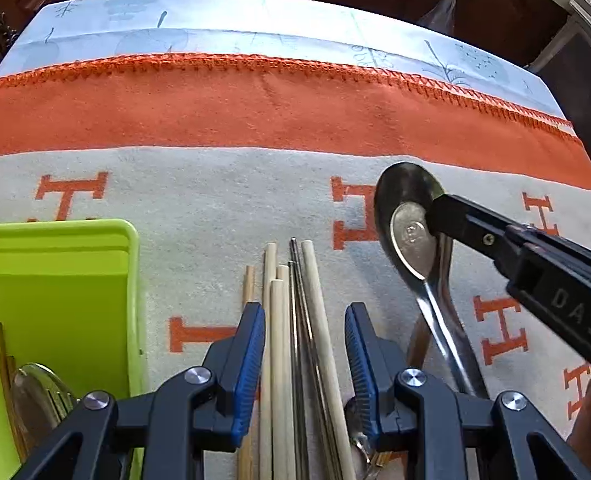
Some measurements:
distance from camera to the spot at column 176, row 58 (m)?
0.206
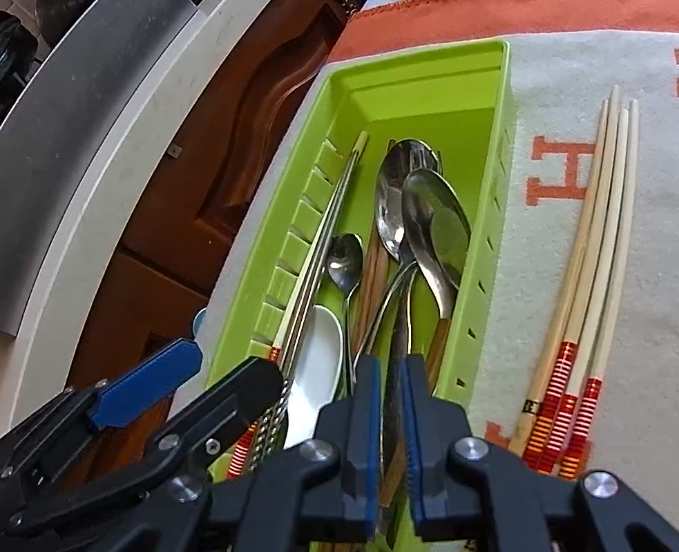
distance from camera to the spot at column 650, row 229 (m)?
0.151
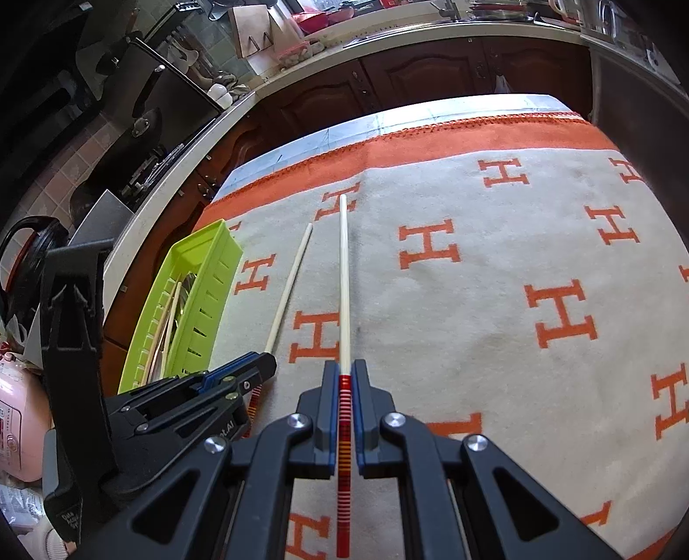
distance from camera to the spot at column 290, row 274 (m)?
0.241
